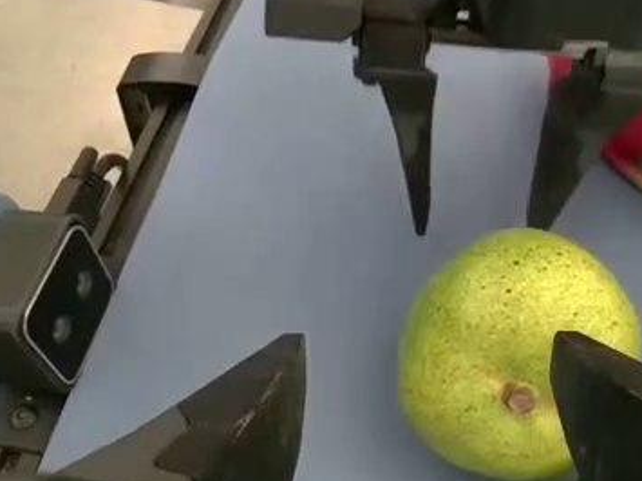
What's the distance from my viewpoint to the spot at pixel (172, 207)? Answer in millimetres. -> 261
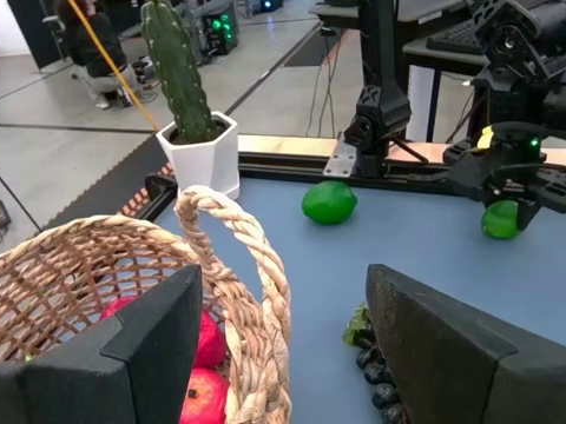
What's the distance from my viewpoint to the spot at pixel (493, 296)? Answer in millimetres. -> 493
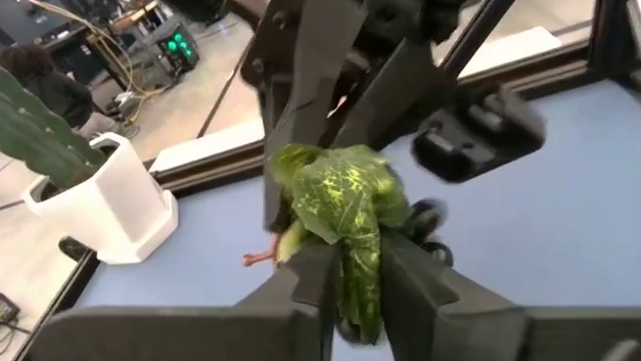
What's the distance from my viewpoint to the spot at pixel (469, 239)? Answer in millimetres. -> 301
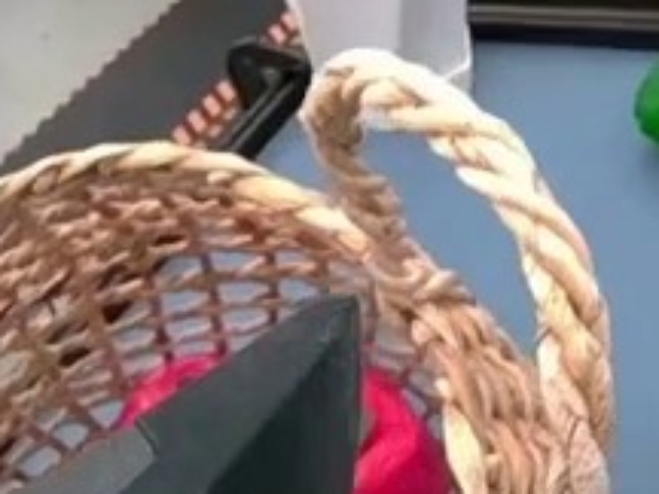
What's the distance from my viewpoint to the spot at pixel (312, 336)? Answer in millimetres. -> 92
